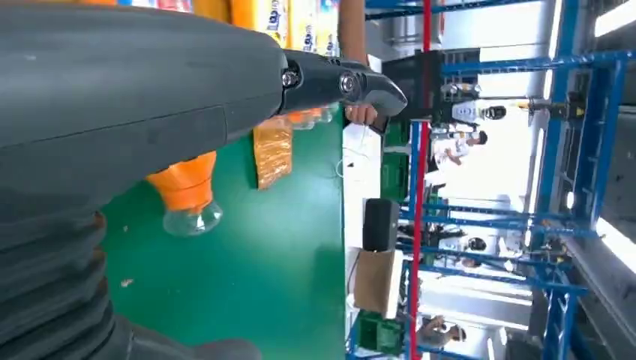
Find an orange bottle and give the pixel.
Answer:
(184, 191)

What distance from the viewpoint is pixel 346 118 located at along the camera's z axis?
0.944 meters

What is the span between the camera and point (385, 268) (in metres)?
1.042

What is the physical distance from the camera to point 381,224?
1.199 m

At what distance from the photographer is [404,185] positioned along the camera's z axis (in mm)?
2539
